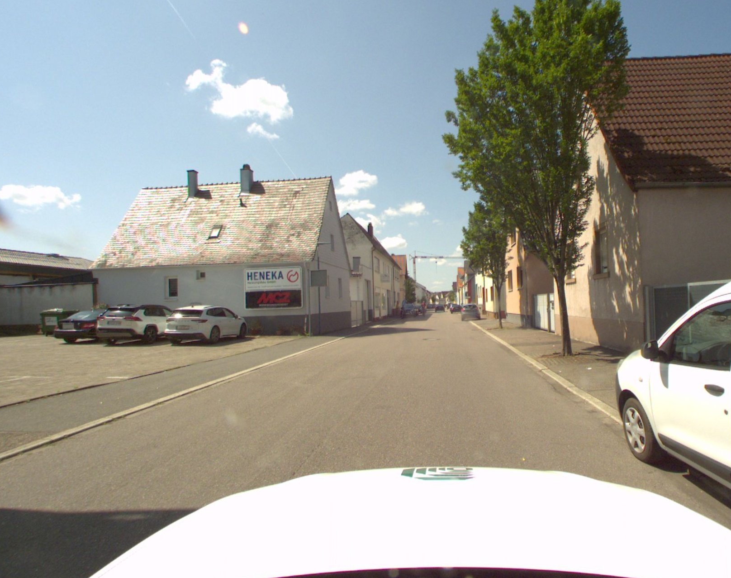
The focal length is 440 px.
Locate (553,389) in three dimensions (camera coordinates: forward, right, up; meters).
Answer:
(7.19, 3.29, -1.72)

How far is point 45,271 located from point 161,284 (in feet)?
49.4

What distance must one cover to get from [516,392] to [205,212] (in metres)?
24.9

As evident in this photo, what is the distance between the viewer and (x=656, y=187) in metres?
9.79

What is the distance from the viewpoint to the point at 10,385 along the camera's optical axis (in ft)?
34.0

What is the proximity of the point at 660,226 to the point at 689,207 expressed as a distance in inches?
33.3

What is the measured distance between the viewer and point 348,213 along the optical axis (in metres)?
41.8

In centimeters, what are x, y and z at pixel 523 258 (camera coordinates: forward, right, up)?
(2361, 894, 168)

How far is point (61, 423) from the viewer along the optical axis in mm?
6891

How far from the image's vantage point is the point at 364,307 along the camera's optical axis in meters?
36.2

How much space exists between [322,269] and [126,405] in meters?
17.8

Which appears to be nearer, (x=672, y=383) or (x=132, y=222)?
(x=672, y=383)

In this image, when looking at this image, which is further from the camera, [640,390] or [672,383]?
[640,390]

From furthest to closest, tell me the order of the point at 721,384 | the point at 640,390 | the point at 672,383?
the point at 640,390 > the point at 672,383 > the point at 721,384

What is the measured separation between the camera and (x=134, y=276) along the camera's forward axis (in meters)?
26.0

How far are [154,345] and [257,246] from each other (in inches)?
304

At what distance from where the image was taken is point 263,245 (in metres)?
25.3

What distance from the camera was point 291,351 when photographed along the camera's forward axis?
15963mm

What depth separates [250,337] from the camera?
2322 centimetres

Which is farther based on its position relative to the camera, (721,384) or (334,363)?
(334,363)

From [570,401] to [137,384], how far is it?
8.71 metres

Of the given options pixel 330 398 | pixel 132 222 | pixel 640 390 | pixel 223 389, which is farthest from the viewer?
pixel 132 222

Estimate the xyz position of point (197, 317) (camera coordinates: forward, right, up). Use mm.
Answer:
(19022, -6590, -1173)
